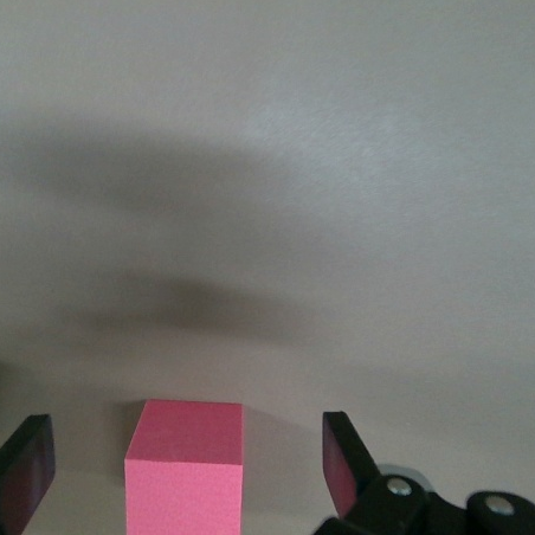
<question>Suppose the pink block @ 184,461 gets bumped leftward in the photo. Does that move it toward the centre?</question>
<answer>No.</answer>
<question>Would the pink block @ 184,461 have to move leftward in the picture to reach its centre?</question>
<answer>No.</answer>
